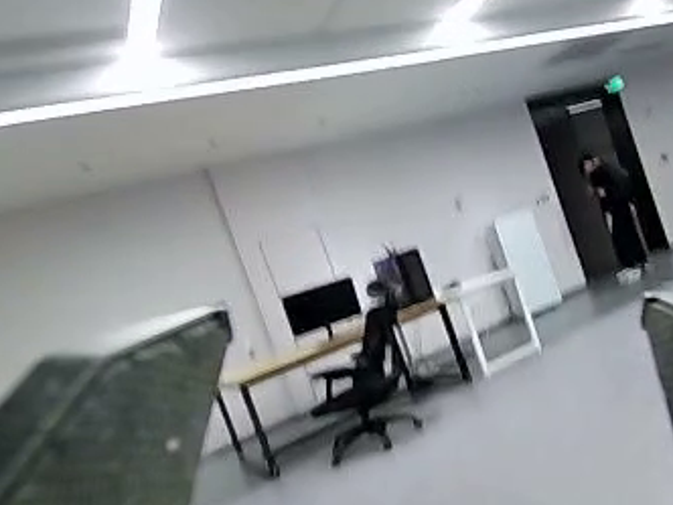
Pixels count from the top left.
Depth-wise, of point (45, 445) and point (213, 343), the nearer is point (45, 445).
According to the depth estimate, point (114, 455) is 69 millimeters from the camera.
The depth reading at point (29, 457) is 60 millimeters.
